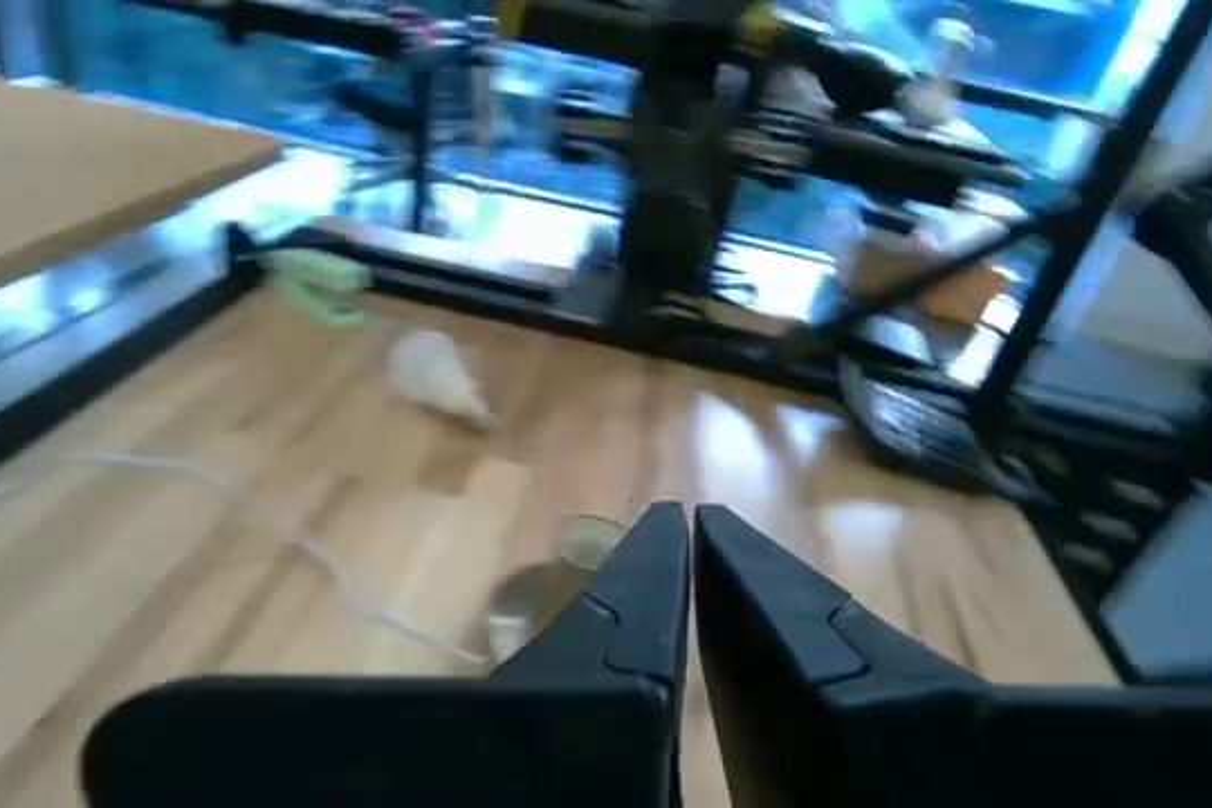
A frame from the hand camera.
1. I'd like the real length of the lightbulb, please. Answer in m. Digits only.
0.078
2. what depth is the lightbulb at
Answer in m. Digits only.
0.566
